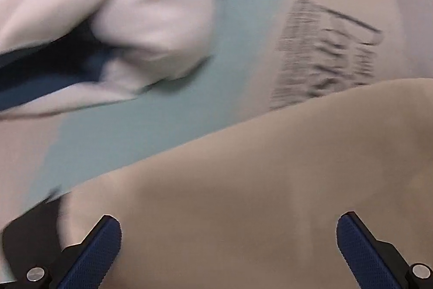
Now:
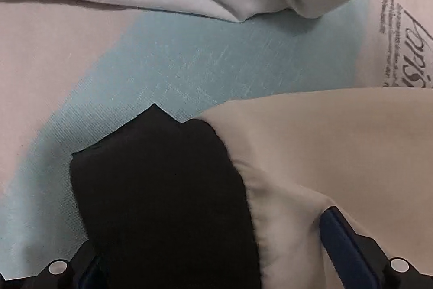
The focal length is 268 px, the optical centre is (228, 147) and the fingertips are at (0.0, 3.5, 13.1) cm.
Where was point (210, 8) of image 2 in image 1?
[111, 95]
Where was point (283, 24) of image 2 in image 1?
[166, 87]
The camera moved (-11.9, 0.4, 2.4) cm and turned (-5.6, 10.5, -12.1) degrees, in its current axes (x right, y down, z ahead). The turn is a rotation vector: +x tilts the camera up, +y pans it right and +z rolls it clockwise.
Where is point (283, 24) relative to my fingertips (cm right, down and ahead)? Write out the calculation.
Match in image 1: (166, 87)
Lens distortion: noticeable, but triangulation still works here
Without the rotation = (166, 87) rotated by (5.6, -10.5, 12.1) degrees = (127, 36)
Shift in x = 127 − 283 = -156 px
Pixels from centre = 127 − 228 = -101 px
Depth = (focal length × move right − pixels from centre × move ahead) / shift = (268 × (-11.9) − (-101) × 2.4) / (-156) = (-3189.2 − (-242.4)) / (-156) = -2946.8 / (-156) = 18.9 cm
Right of the camera ≈ 4.3 cm
Down from the camera ≈ -9.6 cm
Offset = (right, down, depth) − fingertips = (4.3, -9.6, 18.9) − (0.0, 3.5, 13.1) = (4.3, -13.1, 5.8) cm
Would closing now pinch that exact spot? no
